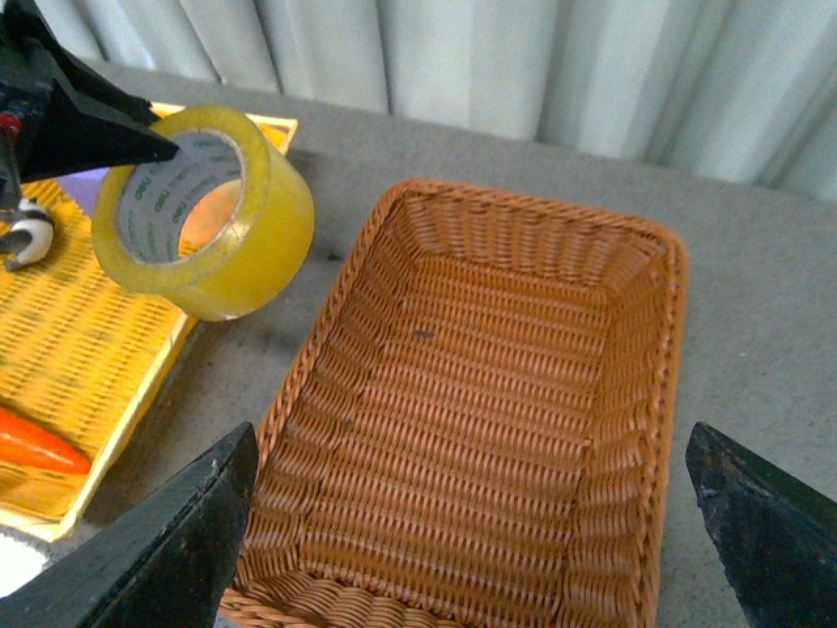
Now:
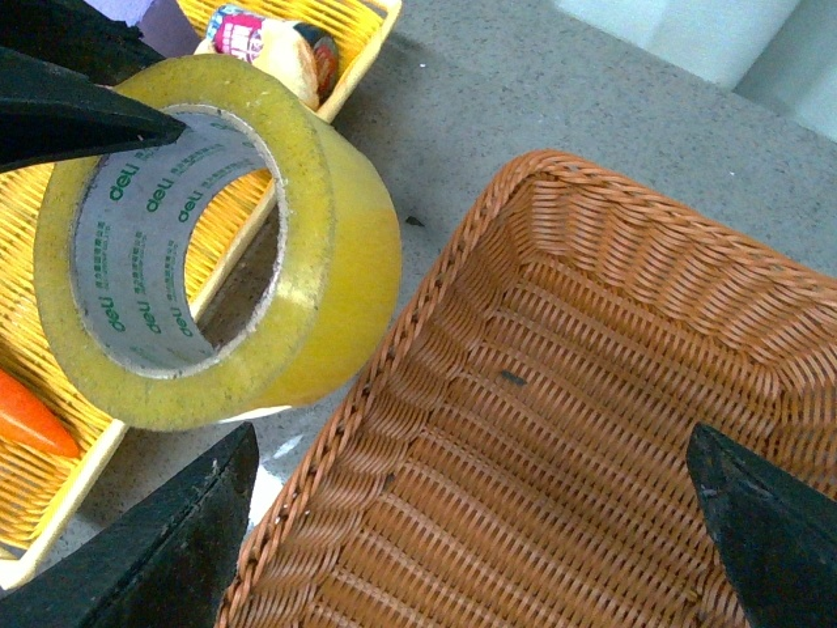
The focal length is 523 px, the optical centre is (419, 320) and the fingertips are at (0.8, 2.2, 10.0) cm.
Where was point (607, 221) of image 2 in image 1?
[462, 216]
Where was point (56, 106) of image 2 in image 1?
[120, 126]
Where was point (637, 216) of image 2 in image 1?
[477, 204]
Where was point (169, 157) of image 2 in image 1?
[168, 174]
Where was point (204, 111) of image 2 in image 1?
[191, 132]
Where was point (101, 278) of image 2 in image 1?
[133, 240]
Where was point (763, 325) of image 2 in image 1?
[581, 256]
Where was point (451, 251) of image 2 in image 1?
[358, 247]
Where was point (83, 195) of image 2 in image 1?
[121, 193]
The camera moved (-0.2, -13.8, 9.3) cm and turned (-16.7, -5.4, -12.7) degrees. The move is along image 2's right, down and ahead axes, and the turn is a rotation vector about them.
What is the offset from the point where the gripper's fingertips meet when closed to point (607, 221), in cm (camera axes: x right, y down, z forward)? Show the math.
Same point in image 1: (462, 216)
Lens distortion: small
With the camera's turn undone = (462, 216) rotated by (16.7, 5.4, 12.7) degrees = (562, 61)
Disparity in y = 61 - 221 = -160 px
Pixels from centre = 61 - 320 = -259 px
Depth = (focal length * move down - pixels from centre * move ahead) / disparity = (523 * (-13.8) - (-259) * 9.3) / (-160) = (-7217.4 - (-2408.7)) / (-160) = -4808.7 / (-160) = 30.1 cm
Right of the camera = (x - centre x) * depth / focal length = (607 - 419) * 30.1 / 523 = 10.8 cm
Down from the camera = (y - centre y) * depth / focal length = (221 - 320) * 30.1 / 523 = -5.7 cm
Offset = (right, down, depth) - fingertips = (10.8, -5.7, 30.1) - (0.8, 2.2, 10.0) = (10.0, -7.9, 20.1) cm
Between the fingers? no
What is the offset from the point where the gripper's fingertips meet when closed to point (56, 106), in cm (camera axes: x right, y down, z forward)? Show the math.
Same point in image 1: (120, 126)
Lens distortion: small
With the camera's turn undone = (120, 126) rotated by (16.7, 5.4, 12.7) degrees = (207, -128)
Disparity in y = -128 - 106 = -234 px
Pixels from centre = -128 - 320 = -448 px
Depth = (focal length * move down - pixels from centre * move ahead) / disparity = (523 * (-13.8) - (-448) * 9.3) / (-234) = (-7217.4 - (-4166.4)) / (-234) = -3051 / (-234) = 13.0 cm
Right of the camera = (x - centre x) * depth / focal length = (56 - 419) * 13.0 / 523 = -9.0 cm
Down from the camera = (y - centre y) * depth / focal length = (106 - 320) * 13.0 / 523 = -5.3 cm
Offset = (right, down, depth) - fingertips = (-9.0, -5.3, 13.0) - (0.8, 2.2, 10.0) = (-9.8, -7.5, 3.0) cm
Between the fingers? no
